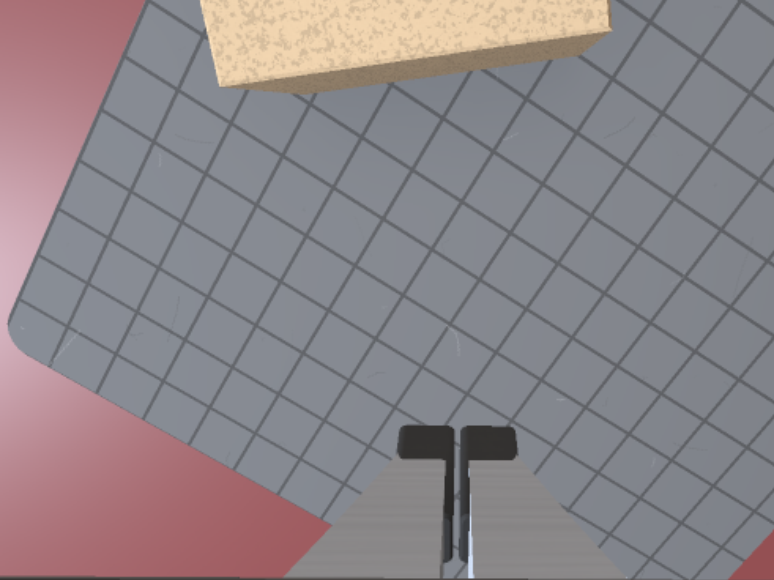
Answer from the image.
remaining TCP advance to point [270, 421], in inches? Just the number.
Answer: 3.8
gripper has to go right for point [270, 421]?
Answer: nope
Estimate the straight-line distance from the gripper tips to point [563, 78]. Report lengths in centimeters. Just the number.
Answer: 12.6
